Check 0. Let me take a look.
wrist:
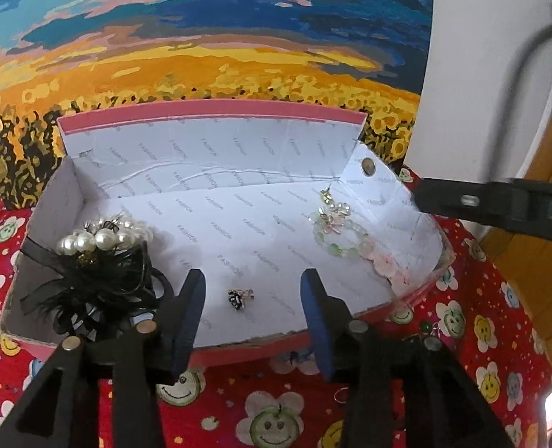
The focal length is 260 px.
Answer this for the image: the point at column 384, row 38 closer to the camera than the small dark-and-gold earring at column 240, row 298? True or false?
false
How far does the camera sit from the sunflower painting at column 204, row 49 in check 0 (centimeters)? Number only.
16.6
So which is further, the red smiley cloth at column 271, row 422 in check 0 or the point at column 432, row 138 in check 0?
point at column 432, row 138 in check 0
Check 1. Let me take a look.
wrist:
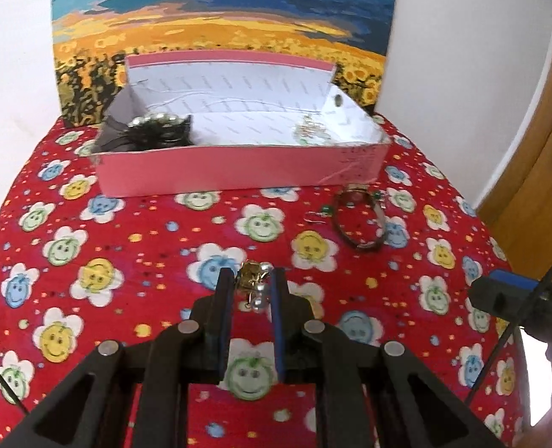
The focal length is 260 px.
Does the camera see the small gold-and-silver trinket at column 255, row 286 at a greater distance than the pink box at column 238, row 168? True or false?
false
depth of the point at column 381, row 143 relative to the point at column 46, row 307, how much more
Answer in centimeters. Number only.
11.0
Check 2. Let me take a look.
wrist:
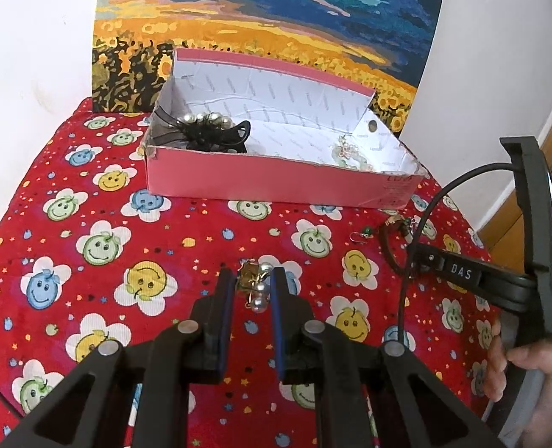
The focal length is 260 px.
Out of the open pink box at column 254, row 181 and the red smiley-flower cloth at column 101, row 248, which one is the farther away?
open pink box
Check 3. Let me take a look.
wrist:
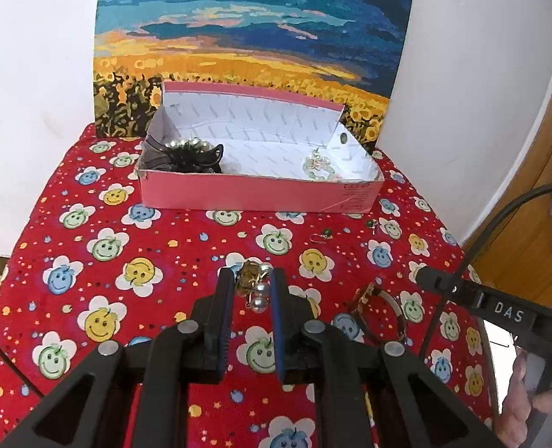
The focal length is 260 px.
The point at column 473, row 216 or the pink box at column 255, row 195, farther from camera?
point at column 473, row 216
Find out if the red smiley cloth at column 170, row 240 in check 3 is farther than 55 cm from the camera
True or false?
false
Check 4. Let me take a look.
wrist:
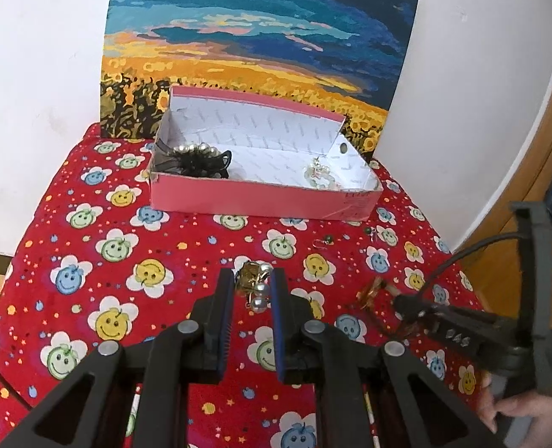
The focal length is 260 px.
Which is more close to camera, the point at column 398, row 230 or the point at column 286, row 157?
point at column 398, row 230
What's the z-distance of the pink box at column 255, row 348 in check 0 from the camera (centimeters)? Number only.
10.4
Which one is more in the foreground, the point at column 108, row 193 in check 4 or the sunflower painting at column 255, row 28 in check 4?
point at column 108, row 193 in check 4
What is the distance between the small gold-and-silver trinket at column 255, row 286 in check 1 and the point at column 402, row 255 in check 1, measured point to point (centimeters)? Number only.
14.9
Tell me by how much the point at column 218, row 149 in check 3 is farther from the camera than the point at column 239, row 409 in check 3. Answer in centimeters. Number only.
13.1
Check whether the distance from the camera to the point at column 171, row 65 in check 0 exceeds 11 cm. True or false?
true
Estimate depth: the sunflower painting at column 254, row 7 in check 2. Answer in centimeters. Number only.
23.0
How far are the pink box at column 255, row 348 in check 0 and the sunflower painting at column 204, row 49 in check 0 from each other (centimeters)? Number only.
20.6
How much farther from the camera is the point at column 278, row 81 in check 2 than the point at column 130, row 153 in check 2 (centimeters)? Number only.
7.3
